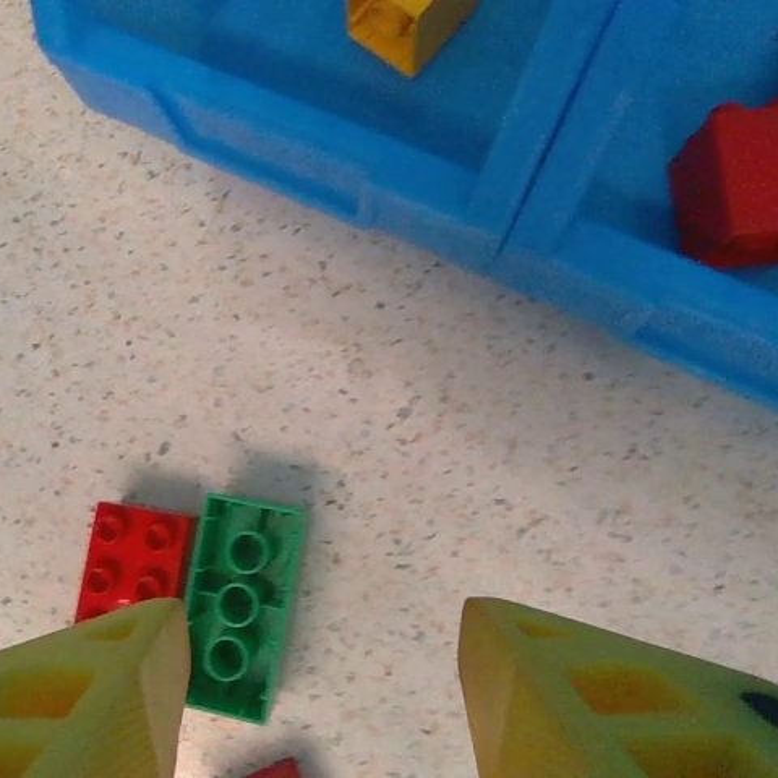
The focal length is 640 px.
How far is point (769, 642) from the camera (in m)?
0.194
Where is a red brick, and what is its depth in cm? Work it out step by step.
Position in the image: (133, 559)
Opposite edges: (85, 559), (184, 577)
Apparent span = sqrt((184 - 85)^2 + (577 - 559)^2) = 101 px
True span ≈ 3.3 cm
Depth = focal length * true span / apparent span = 640 * 3.3 / 101 = 20.9 cm
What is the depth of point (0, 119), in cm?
25.5
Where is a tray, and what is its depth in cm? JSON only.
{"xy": [281, 141], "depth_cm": 18.3}
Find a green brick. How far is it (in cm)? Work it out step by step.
Position in the image: (243, 602)
Opposite edges: (217, 713), (258, 499)
Apparent span = sqrt((258 - 217)^2 + (713 - 499)^2) = 218 px
True span ≈ 6.4 cm
Depth = focal length * true span / apparent span = 640 * 6.4 / 218 = 18.8 cm
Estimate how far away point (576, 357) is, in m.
0.214
